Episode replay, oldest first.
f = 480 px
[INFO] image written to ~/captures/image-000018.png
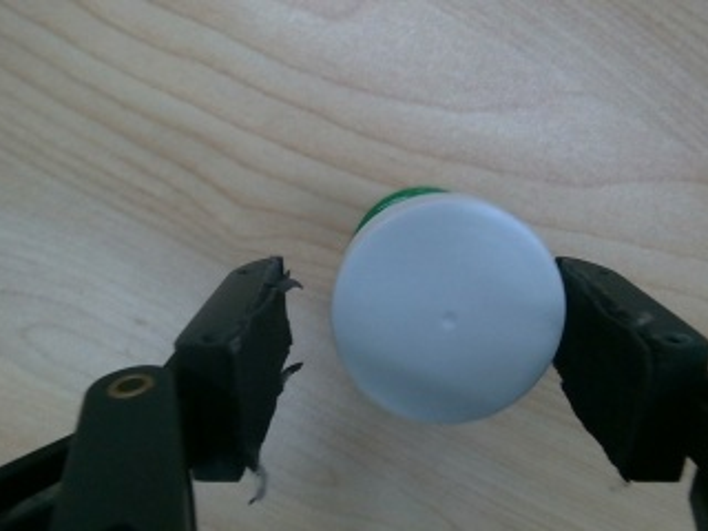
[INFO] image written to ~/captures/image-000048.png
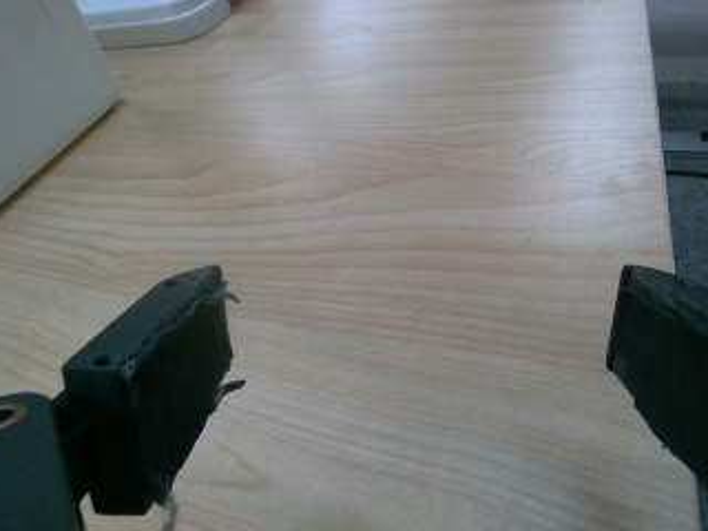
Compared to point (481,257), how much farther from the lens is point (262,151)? Point (262,151) sits 7.8 cm further back.
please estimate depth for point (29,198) That's 25.6 cm.
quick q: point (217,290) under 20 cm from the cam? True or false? true
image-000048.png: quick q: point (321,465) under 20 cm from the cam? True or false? true
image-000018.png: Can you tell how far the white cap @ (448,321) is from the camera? Roughly 7.0 cm from the viewpoint.
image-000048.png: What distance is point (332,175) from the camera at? Depth: 21.3 cm.
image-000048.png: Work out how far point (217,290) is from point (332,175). They're about 12.9 cm apart.
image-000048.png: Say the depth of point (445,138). Estimated at 21.5 cm.
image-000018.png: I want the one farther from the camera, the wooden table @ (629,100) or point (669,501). I'd go with point (669,501).
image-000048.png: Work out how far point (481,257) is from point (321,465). The distance is about 8.4 cm.
